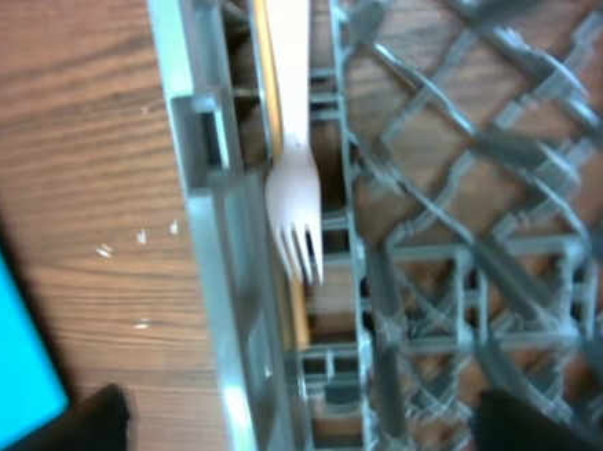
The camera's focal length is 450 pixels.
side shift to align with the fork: left 4 mm
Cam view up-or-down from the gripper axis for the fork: up
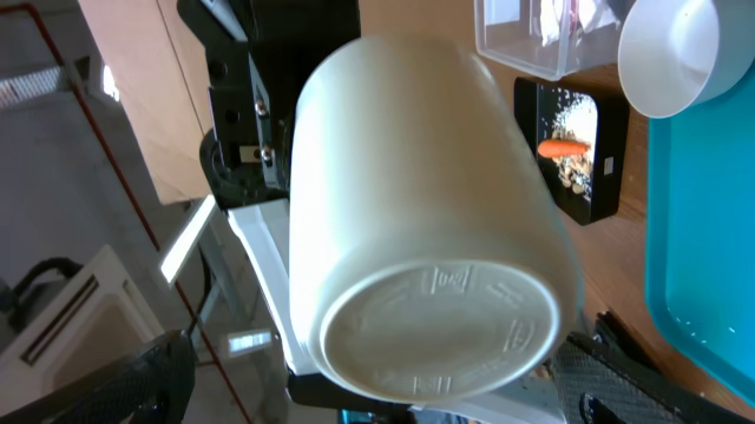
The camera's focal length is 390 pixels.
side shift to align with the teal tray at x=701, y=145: right 318 mm
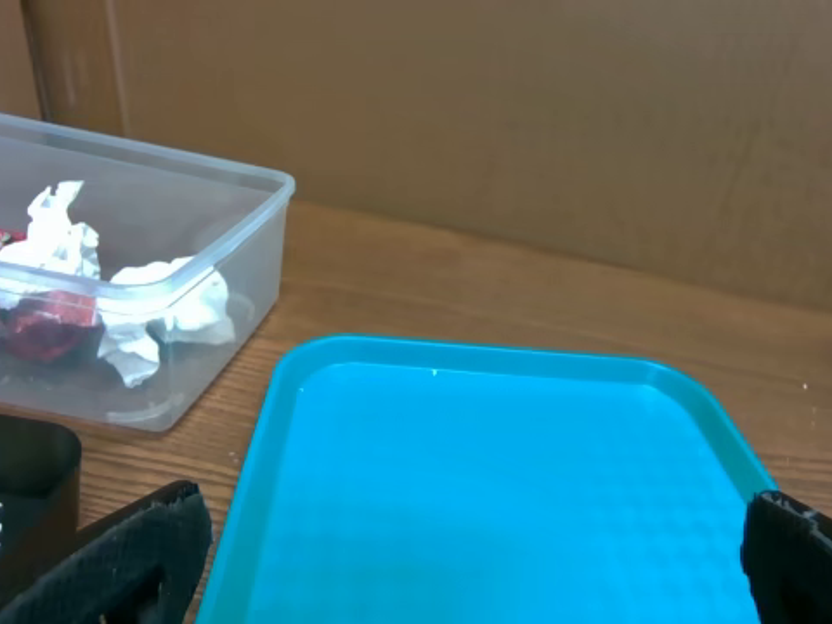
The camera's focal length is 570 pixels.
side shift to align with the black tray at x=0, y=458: left 212 mm
